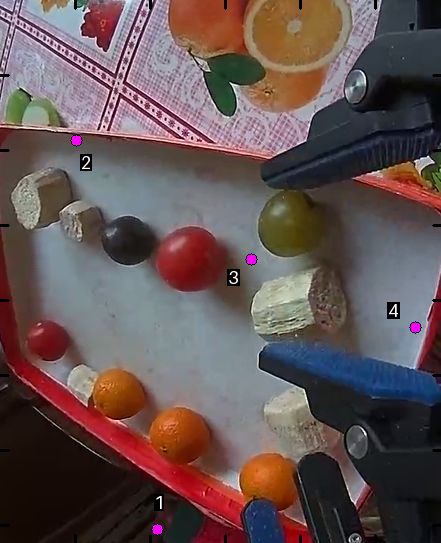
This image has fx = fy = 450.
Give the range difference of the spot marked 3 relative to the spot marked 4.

1.5 inches

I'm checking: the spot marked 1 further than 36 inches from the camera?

yes

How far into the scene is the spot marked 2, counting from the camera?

9.9 inches

